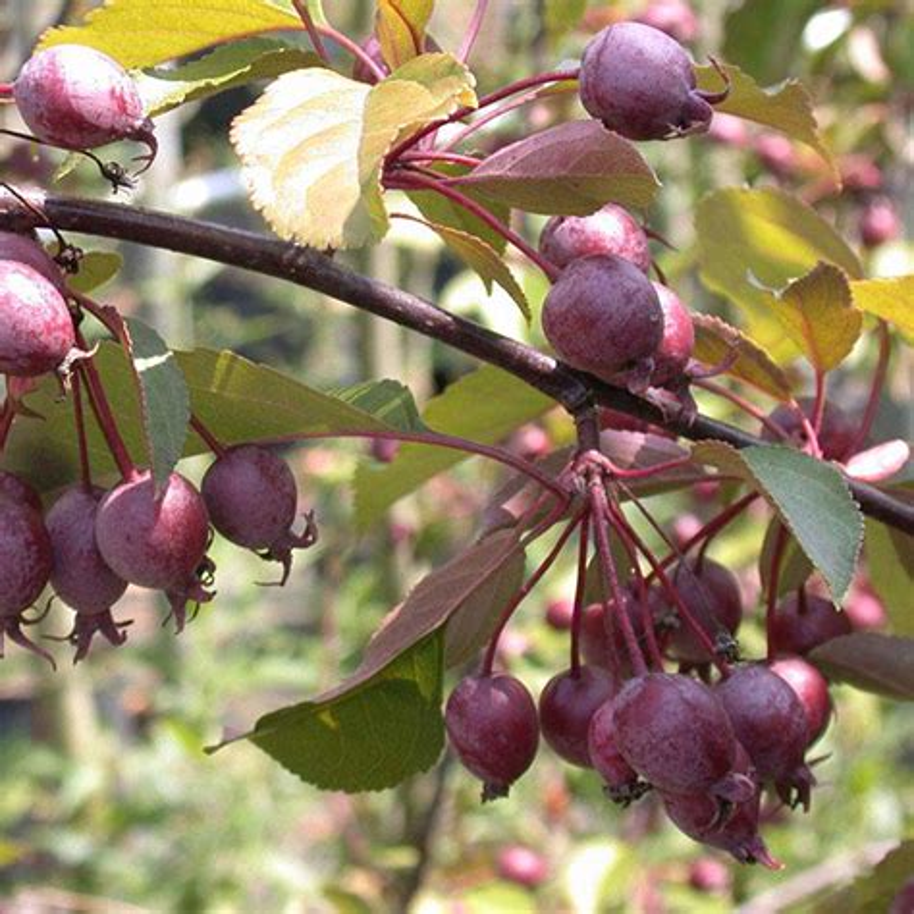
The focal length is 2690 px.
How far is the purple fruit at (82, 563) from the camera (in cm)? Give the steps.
Endpoints: (72, 486), (114, 645)
Actual size ≈ 2.3 cm
Size in pixels = √((114 − 72)² + (645 − 486)²) = 164 px
Distance = focal length × actual size ÷ size in pixels = 2690 × 2.3 ÷ 164 = 37.7 cm
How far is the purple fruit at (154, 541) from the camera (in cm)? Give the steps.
Endpoints: (177, 473), (177, 630)
Actual size ≈ 2.2 cm
Size in pixels = 630 − 473 = 157 px
Distance = focal length × actual size ÷ size in pixels = 2690 × 2.2 ÷ 157 = 37.7 cm
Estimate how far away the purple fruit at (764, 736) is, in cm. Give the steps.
Endpoints: (736, 665), (808, 808)
Actual size ≈ 2.3 cm
Size in pixels = √((808 − 736)² + (808 − 665)²) = 160 px
Distance = focal length × actual size ÷ size in pixels = 2690 × 2.3 ÷ 160 = 38.7 cm
